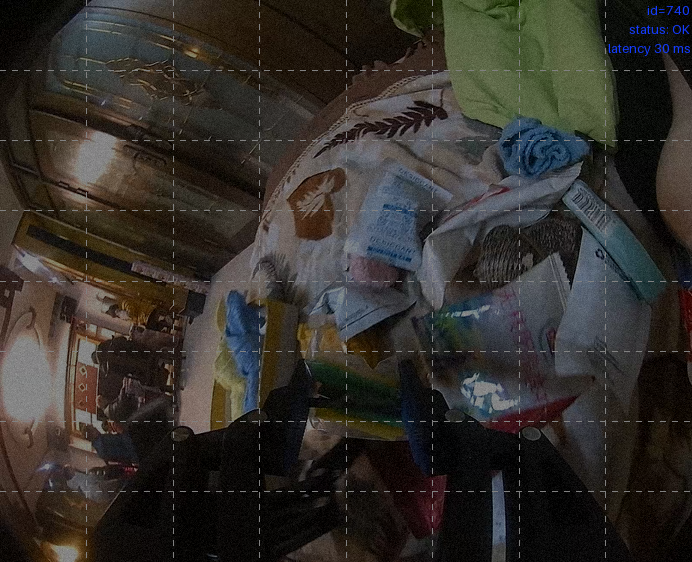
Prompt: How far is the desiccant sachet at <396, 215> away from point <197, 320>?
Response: 2.893 m

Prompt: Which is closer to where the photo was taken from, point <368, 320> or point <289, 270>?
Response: point <368, 320>

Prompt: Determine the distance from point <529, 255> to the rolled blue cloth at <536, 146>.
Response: 0.059 m

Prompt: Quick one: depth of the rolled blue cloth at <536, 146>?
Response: 0.097 m

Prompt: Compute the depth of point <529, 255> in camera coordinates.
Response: 0.109 m

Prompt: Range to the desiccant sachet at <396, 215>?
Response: 0.194 m

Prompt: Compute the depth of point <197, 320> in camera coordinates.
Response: 2.514 m

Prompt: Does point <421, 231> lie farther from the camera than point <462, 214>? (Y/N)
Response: Y

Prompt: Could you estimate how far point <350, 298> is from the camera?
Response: 0.206 m

